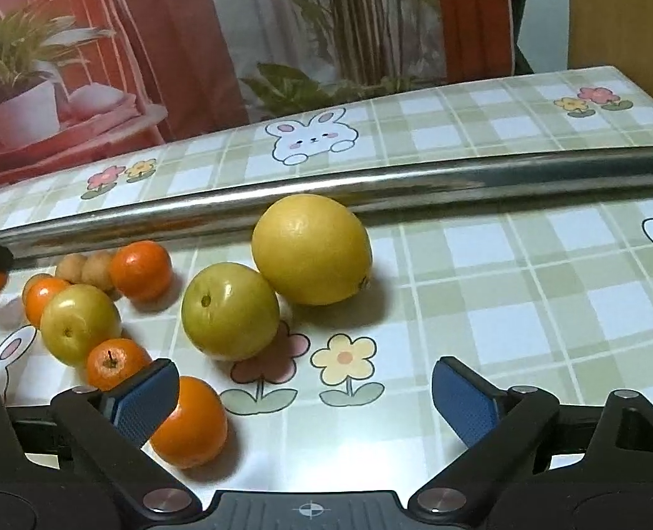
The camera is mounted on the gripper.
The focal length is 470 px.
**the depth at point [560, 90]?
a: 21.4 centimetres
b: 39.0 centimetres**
b: 39.0 centimetres

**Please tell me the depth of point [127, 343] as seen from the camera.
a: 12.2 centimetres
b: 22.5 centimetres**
b: 22.5 centimetres

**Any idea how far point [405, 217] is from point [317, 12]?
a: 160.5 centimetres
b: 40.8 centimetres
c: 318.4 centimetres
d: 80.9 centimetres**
b: 40.8 centimetres

